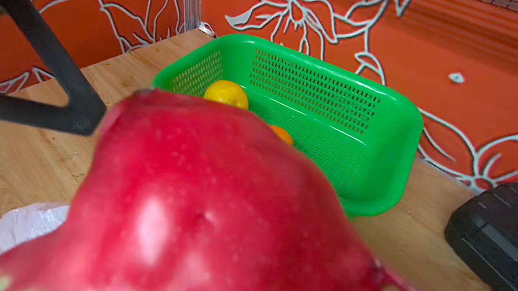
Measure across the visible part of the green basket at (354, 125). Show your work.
True size ≈ 38.2 cm
Edges: (207, 44), (408, 176)
Size in pixels = √((408 - 207)² + (176 - 44)²) = 240 px
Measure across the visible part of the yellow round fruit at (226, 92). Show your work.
True size ≈ 6.7 cm
Edges: (208, 87), (247, 98)
Size in pixels = √((247 - 208)² + (98 - 87)²) = 41 px
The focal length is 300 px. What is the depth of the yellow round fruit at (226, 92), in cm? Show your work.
Distance from the camera = focal length · true size / size in pixels = 300 · 6.7 / 41 = 49.0 cm
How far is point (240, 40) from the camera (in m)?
0.584
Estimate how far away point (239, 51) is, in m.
0.591
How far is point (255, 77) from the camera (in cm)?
61.4
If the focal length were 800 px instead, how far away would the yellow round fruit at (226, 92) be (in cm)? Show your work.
Distance from the camera = focal length · true size / size in pixels = 800 · 6.7 / 41 = 130.7 cm
